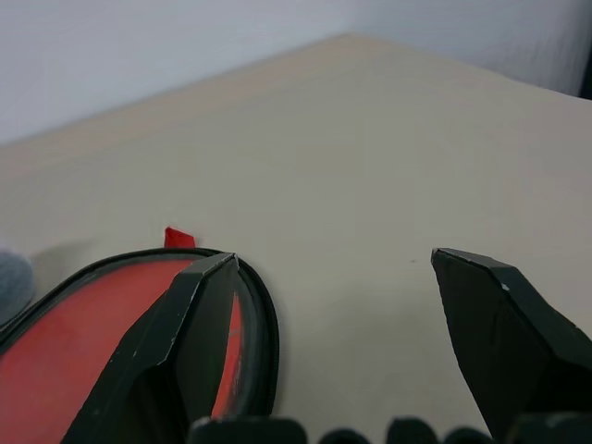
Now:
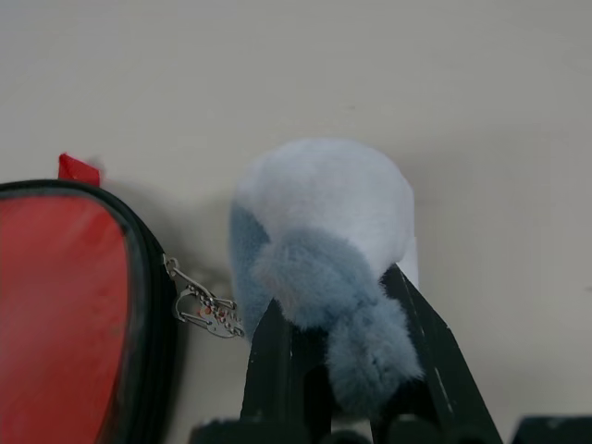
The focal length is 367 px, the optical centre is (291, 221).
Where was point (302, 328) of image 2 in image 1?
moved
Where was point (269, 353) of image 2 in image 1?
on the gripper
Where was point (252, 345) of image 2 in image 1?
on the gripper
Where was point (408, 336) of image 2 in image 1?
on the gripper
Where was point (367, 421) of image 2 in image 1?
on the gripper
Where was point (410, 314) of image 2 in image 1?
on the gripper
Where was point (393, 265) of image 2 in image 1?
on the gripper
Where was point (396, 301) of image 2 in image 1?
on the gripper
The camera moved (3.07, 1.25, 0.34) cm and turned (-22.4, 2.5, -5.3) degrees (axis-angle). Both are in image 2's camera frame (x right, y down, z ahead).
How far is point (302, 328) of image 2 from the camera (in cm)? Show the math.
In image 1: it moved, so can't triangulate
Estimated depth ≈ 6.3 cm
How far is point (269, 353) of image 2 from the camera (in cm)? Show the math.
In image 1: it moves with the camera, so can't triangulate
Estimated depth ≈ 6.0 cm
